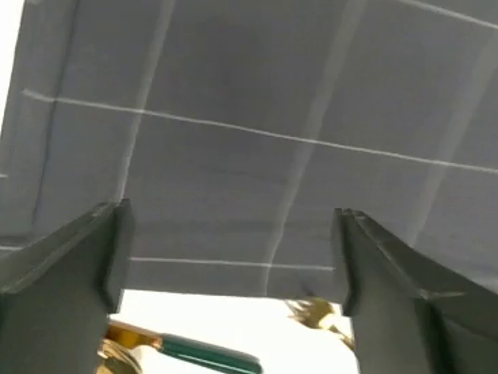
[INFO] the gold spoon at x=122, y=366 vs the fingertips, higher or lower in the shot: lower
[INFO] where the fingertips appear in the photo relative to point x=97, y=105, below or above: below
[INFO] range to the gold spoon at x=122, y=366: 13in
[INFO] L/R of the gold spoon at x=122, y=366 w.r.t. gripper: left
